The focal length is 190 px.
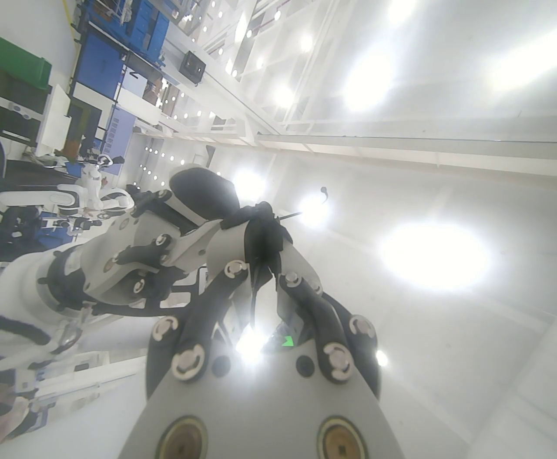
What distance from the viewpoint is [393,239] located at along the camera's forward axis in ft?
17.675

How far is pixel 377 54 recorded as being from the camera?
5741mm

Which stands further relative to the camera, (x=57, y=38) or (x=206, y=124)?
(x=206, y=124)

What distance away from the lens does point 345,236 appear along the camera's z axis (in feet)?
20.849

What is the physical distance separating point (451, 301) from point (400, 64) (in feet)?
20.549

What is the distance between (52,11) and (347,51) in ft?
23.700

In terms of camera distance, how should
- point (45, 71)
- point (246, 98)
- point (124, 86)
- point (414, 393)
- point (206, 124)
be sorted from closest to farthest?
point (45, 71), point (414, 393), point (124, 86), point (246, 98), point (206, 124)

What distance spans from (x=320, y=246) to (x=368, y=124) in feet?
13.291

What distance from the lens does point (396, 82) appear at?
213.14 inches

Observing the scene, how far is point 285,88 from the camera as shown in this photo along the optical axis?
768.7cm

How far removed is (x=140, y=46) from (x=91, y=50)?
1258 millimetres

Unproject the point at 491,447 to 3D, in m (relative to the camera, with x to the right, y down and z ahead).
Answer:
(4.395, 4.318, 3.814)

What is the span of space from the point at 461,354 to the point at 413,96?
6.305 m

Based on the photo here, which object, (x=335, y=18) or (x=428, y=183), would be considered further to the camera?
(x=335, y=18)

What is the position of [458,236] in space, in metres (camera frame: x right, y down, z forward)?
(4.360, 0.202, 4.452)

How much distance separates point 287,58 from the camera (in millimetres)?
7467

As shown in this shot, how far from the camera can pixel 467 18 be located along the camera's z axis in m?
4.527

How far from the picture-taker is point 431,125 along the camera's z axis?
16.019 feet

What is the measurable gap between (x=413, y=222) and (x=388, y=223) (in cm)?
57.1

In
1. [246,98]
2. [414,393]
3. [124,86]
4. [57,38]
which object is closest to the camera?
[57,38]

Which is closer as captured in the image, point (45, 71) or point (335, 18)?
point (45, 71)

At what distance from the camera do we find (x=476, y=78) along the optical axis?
172.23 inches

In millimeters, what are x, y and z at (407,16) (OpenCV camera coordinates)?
(3796, -5760, 5289)
